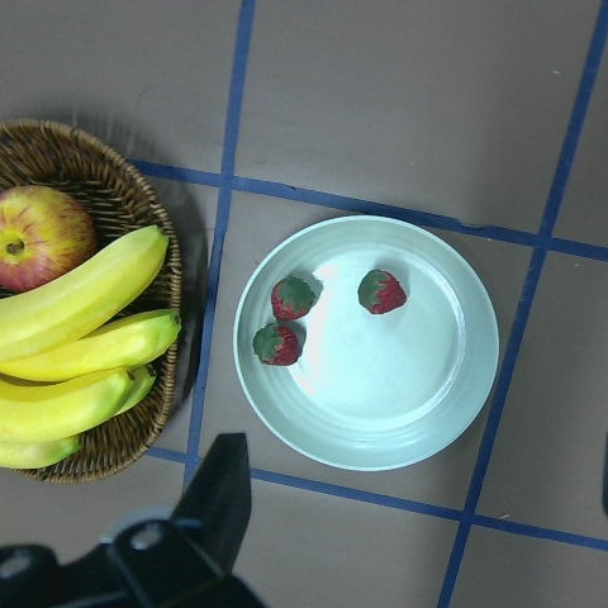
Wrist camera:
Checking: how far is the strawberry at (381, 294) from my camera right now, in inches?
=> 16.6 inches
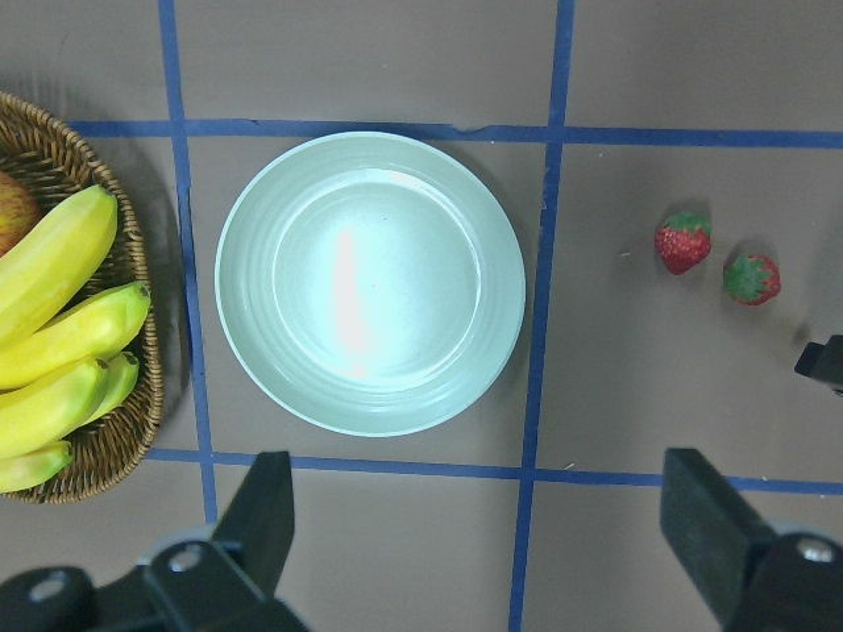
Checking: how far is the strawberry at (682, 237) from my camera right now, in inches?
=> 14.4 inches
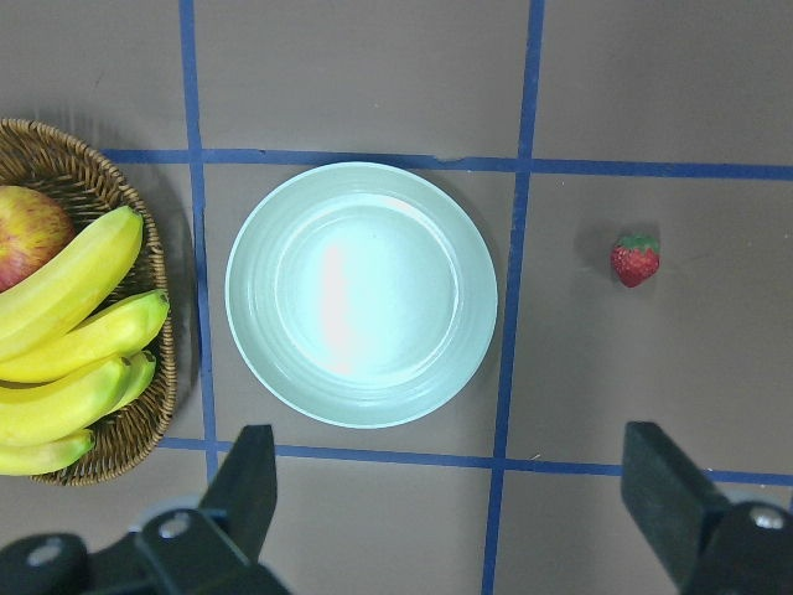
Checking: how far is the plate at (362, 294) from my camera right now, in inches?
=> 17.1 inches
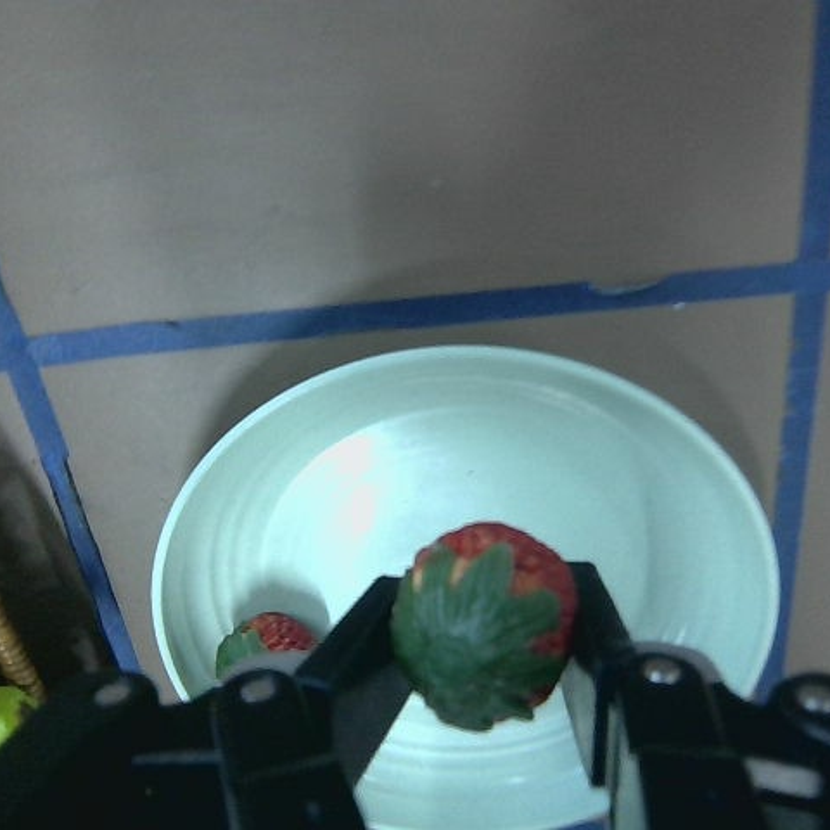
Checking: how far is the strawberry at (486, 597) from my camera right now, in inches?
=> 5.0 inches
